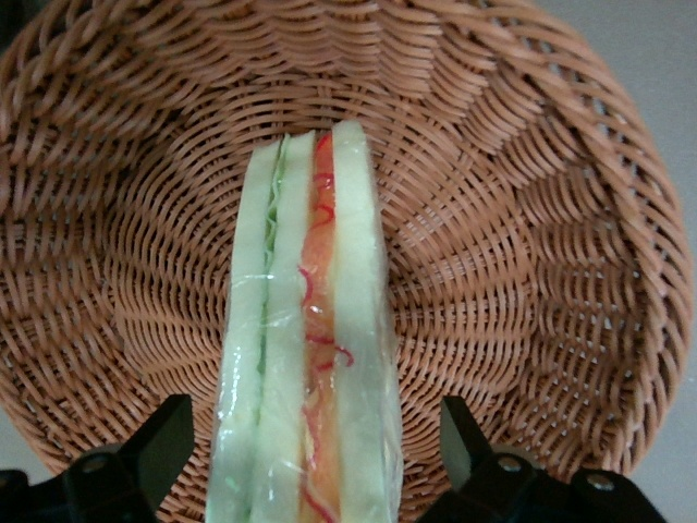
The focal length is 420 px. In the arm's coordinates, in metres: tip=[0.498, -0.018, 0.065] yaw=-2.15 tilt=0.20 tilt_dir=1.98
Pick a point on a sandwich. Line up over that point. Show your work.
Sandwich: pixel (307, 361)
Going straight down, the gripper lands at: (320, 402)
Gap right in the image ≈ 0.003 m
Gap up in the image ≈ 0.036 m
Image right, in the arm's axes = (cos(yaw), sin(yaw)) = (cos(-2.15), sin(-2.15)) = (-0.547, -0.837)
Image up, in the arm's axes = (-sin(yaw), cos(yaw)) = (0.837, -0.547)
Move = gap right × image right + gap up × image up = 0.003 × (-0.547, -0.837) + 0.036 × (0.837, -0.547) = (0.028, -0.022) m
New position = tip + move = (0.498, -0.018) + (0.028, -0.022) = (0.526, -0.040) m
Distance to move = √(0.028² + (-0.022)²) = 0.036 m
Already lined up (within 0.02 m)? 0.036 ≥ 0.02, so no
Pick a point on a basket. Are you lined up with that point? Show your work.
Basket: pixel (523, 251)
Going straight down, the gripper lands at: (320, 402)
Gap right in the image ≈ 0.084 m
Gap up in the image ≈ 0.049 m
Image right, in the arm's axes = (cos(yaw), sin(yaw)) = (cos(-2.15), sin(-2.15)) = (-0.547, -0.837)
Image up, in the arm's axes = (-sin(yaw), cos(yaw)) = (0.837, -0.547)
Move = gap right × image right + gap up × image up = 0.084 × (-0.547, -0.837) + 0.049 × (0.837, -0.547) = (-0.005, -0.097) m
New position = tip + move = (0.498, -0.018) + (-0.005, -0.097) = (0.493, -0.115) m
Distance to move = √((-0.005)² + (-0.097)²) = 0.097 m
Lined up (within 0.02 m)? 0.097 ≥ 0.02, so no
